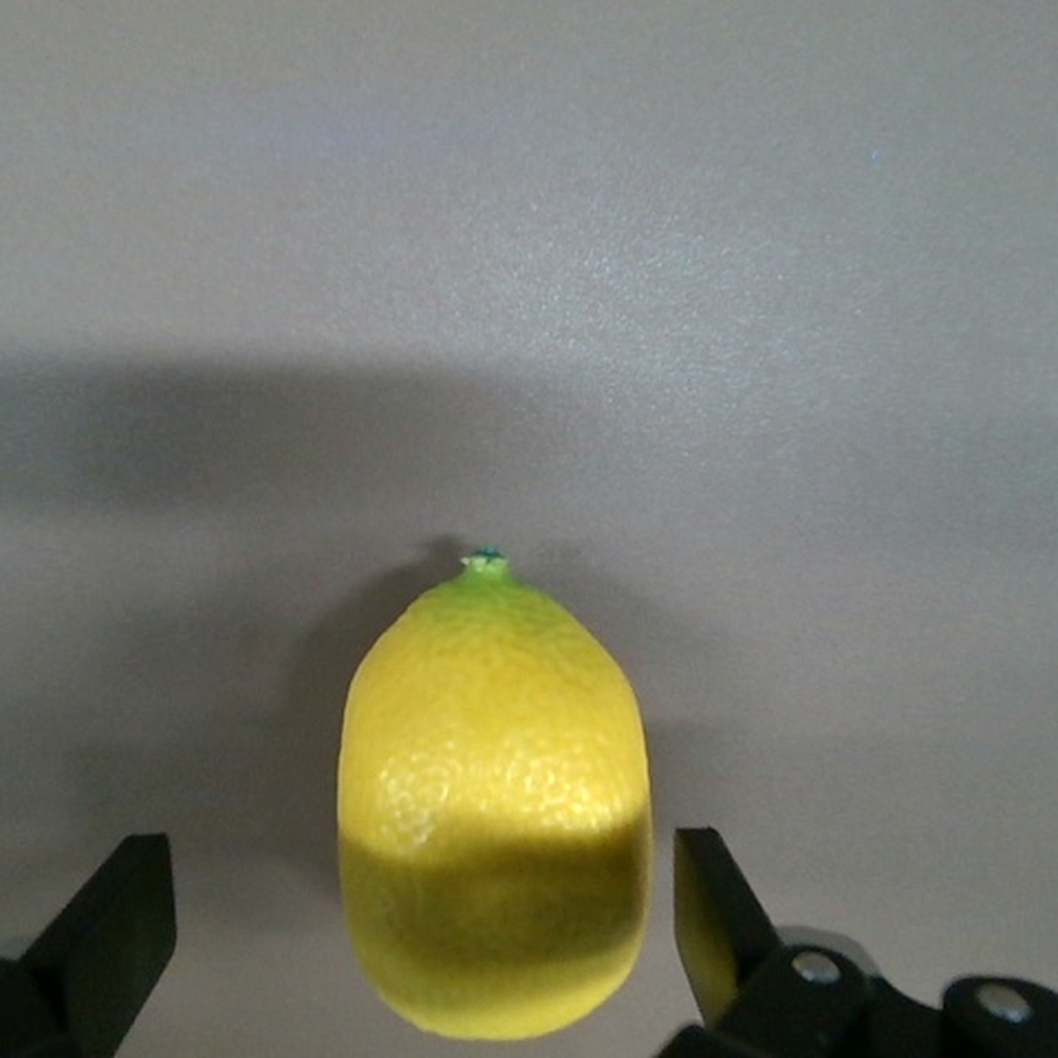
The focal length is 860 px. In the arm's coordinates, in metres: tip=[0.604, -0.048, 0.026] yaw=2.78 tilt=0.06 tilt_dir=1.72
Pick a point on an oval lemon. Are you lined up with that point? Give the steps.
Oval lemon: at (494, 807)
Going straight down, the gripper lands at: (424, 843)
Error right in the picture ≈ 0.012 m
Error up in the picture ≈ 0.022 m
Picture right, in the arm's axes = (cos(yaw), sin(yaw)) = (cos(2.78), sin(2.78)) = (-0.935, 0.354)
Picture up, in the arm's axes = (-sin(yaw), cos(yaw)) = (-0.354, -0.935)
Move = error right · picture right + error up · picture up = 0.012 · (-0.935, 0.354) + 0.022 · (-0.354, -0.935) = (-0.019, -0.016) m
Target = tip + move = (0.604, -0.048) + (-0.019, -0.016) = (0.585, -0.064) m
Distance to move = √((-0.019)² + (-0.016)²) = 0.025 m
Lined up (within 0.02 m)? 0.025 ≥ 0.02, so no
